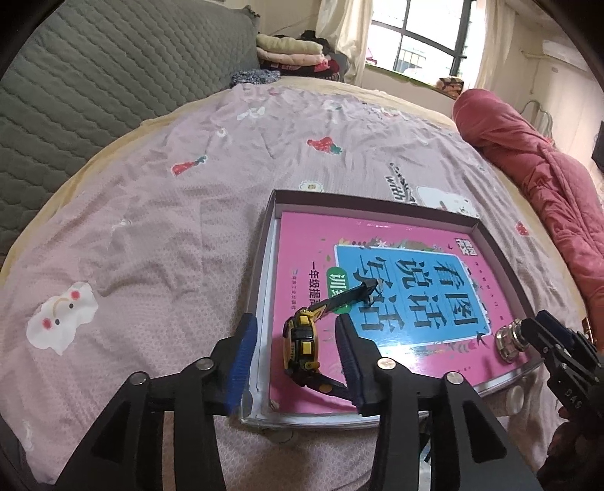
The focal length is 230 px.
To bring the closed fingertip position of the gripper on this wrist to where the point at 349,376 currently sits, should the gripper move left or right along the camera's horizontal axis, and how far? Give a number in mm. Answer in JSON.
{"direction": "right", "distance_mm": 20}

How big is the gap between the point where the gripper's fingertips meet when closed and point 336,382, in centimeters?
4.4

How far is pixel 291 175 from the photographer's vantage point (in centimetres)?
33.3

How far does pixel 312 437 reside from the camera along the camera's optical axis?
0.122m

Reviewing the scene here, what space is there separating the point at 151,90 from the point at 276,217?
26.60 inches

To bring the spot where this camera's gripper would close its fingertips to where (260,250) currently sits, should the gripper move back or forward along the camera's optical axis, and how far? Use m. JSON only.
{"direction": "forward", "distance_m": 0.065}

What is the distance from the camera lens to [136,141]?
383 mm

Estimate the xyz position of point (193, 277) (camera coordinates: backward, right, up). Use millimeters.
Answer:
(-198, -96, -17)

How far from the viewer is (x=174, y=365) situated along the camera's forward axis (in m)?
0.139

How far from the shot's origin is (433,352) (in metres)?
0.164

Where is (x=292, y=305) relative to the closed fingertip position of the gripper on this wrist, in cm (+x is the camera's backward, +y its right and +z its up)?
(-5.7, -0.4, -0.3)

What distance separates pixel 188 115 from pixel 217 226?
45.5cm

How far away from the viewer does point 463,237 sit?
0.905 ft

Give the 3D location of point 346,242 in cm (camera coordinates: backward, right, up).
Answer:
(-24.5, 5.1, 1.8)

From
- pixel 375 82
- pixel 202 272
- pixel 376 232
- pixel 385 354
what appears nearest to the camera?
pixel 385 354

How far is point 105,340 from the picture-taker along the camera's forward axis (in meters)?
0.135

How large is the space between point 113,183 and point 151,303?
0.225m

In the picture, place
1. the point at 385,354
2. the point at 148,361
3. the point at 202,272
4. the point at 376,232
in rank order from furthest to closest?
the point at 376,232, the point at 202,272, the point at 385,354, the point at 148,361

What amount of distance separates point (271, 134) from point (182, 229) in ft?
1.016

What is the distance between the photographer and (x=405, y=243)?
0.254 metres

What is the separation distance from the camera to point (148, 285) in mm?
185

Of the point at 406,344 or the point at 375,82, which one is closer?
the point at 406,344

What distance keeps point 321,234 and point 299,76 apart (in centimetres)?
168.8

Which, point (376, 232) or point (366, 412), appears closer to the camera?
point (366, 412)

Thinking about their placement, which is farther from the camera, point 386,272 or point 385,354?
point 386,272

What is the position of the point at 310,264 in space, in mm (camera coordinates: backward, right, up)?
(-220, 12, -5)

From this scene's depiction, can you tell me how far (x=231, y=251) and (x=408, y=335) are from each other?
0.592 feet
